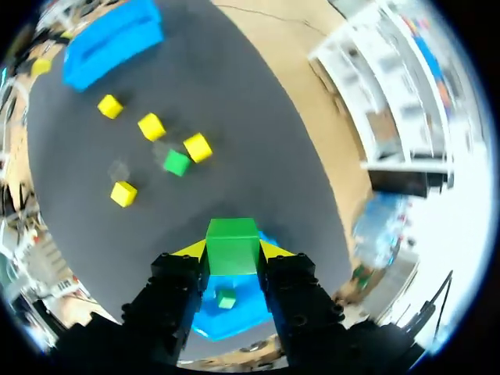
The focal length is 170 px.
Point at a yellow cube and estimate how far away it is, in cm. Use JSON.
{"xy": [198, 148], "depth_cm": 23.5}
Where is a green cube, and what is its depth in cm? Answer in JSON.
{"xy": [176, 163], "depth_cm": 23.3}
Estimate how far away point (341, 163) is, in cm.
116.2
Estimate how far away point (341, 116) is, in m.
1.13
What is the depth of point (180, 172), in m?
0.24
